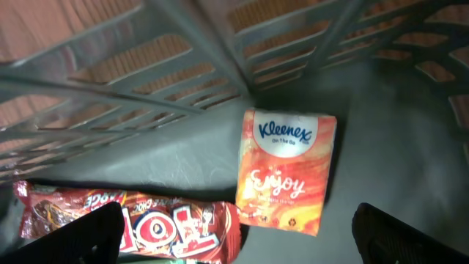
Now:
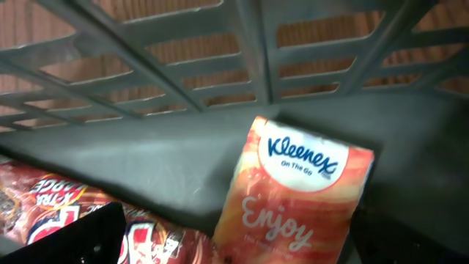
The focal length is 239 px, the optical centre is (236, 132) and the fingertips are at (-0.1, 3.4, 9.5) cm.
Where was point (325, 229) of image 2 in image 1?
[312, 178]
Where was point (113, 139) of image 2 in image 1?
[133, 151]
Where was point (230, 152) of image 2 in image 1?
[231, 138]
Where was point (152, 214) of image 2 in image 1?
[184, 199]
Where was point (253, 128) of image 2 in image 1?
[245, 120]
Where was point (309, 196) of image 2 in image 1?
[296, 159]
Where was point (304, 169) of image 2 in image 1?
[289, 141]
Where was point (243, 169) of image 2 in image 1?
[246, 152]
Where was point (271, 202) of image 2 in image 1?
[271, 170]
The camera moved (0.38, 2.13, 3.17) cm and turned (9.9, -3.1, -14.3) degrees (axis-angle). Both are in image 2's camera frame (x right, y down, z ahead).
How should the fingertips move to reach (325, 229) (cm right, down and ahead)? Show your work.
Match in image 1: (312, 178)
Lens distortion: small
Without the rotation = (312, 178) rotated by (-9.9, 3.1, 14.3) degrees = (311, 244)
Parallax in y = 244 - 229 = 15 px
Pixels from centre = 244 - 132 = 112 px
Depth = (focal length × move down - pixels from centre × move ahead) / parallax = (239 × 2.13 - 112 × 3.17) / 15 = (509.07 - 355.04) / 15 = 154.03 / 15 = 10.3 cm
Right of the camera = (x - centre x) × depth / focal length = (325 - 236) × 10.3 / 239 = 3.8 cm
Down from the camera = (y - centre y) × depth / focal length = (229 - 132) × 10.3 / 239 = 4.2 cm
Offset = (right, down, depth) - fingertips = (3.8, 4.2, 10.3) - (-0.1, 3.4, 9.5) = (3.9, 0.8, 0.8) cm
Between the fingers? maybe
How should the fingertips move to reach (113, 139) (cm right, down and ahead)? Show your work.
Match in image 1: (133, 151)
Lens distortion: small
Without the rotation = (133, 151) rotated by (-9.9, 3.1, 14.3) degrees = (139, 167)
Parallax in y = 167 - 139 = 28 px
Pixels from centre = 167 - 132 = 35 px
Depth = (focal length × move down - pixels from centre × move ahead) / parallax = (239 × 2.13 - 35 × 3.17) / 28 = (509.07 - 110.95) / 28 = 398.12 / 28 = 14.2 cm
Right of the camera = (x - centre x) × depth / focal length = (113 - 236) × 14.2 / 239 = -7.3 cm
Down from the camera = (y - centre y) × depth / focal length = (139 - 132) × 14.2 / 239 = 0.4 cm
Offset = (right, down, depth) - fingertips = (-7.3, 0.4, 14.2) - (-0.1, 3.4, 9.5) = (-7.2, -3.0, 4.7) cm
Between the fingers? no
